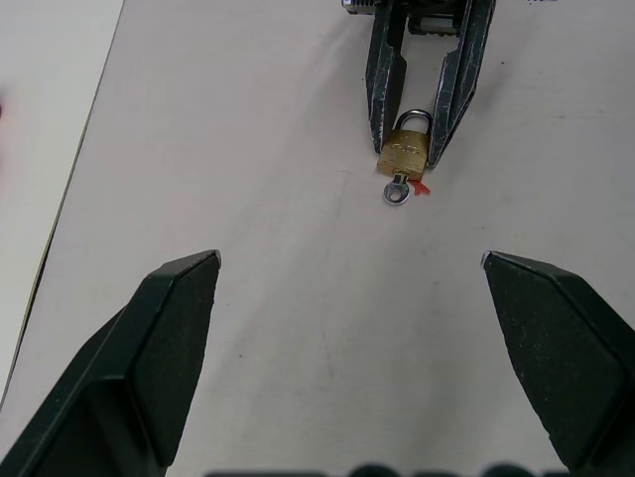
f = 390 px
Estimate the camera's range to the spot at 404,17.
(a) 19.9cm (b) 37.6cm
a
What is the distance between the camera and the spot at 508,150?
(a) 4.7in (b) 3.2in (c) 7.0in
c
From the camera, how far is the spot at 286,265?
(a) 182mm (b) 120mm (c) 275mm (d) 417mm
a
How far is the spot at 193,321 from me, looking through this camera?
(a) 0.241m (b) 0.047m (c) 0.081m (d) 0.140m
c
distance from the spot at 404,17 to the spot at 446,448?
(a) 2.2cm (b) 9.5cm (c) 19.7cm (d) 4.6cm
c
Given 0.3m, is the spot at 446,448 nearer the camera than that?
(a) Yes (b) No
a
